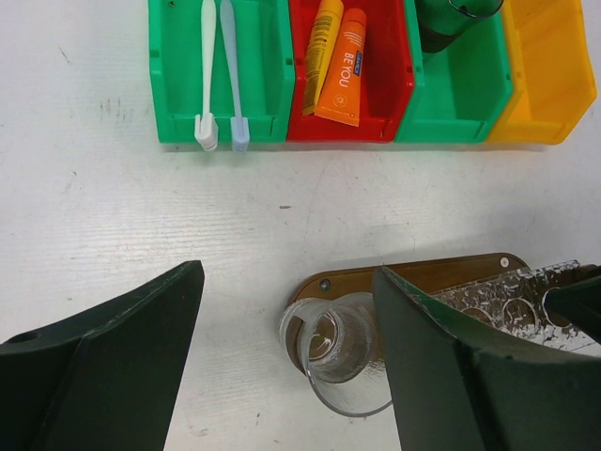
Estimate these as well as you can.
[request] How far are you from the orange toothpaste tube at column 339, row 102? Measure from the fingertips.
[reply] Approx. 26.6cm.
[request] Current distance from fingertips to the red bin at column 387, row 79?
[reply] Approx. 30.3cm.
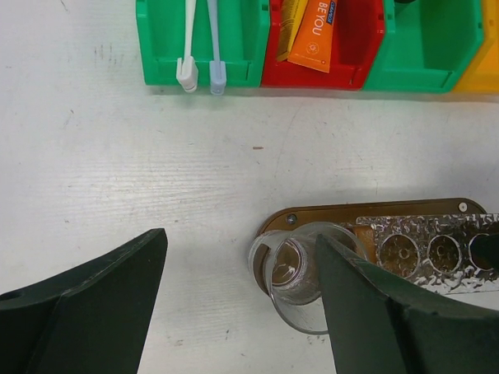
[request] How far are you from the red bin at column 359, row 33? Measure from the fingertips.
[reply] Approx. 30.3cm.
[request] Current distance from fingertips to the yellow bin at column 491, row 74?
[reply] Approx. 41.9cm.
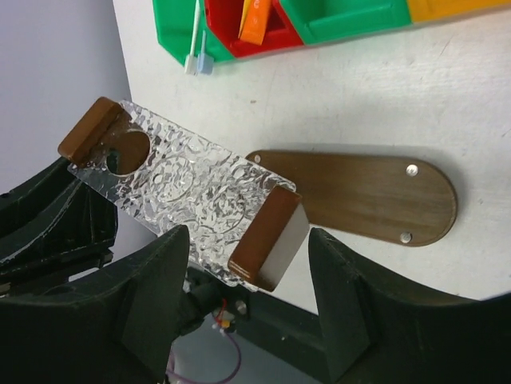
[request] How far are you from the yellow bin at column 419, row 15? Measure from the fingertips.
[reply] Approx. 27.0cm.
